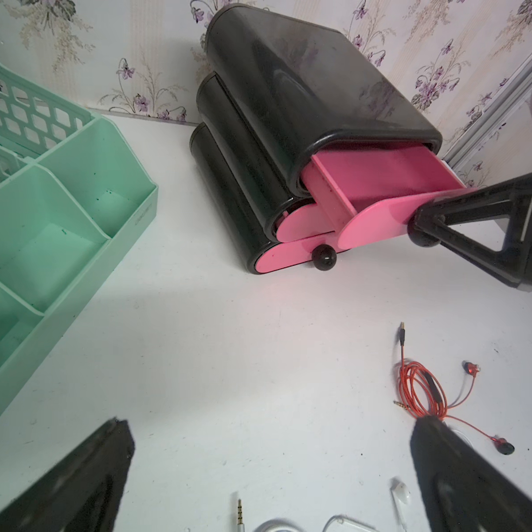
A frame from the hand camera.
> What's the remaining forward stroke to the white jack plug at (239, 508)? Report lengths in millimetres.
62 mm
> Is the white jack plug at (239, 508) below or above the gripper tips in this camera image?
below
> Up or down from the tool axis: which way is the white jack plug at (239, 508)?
down
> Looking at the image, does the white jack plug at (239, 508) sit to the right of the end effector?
no
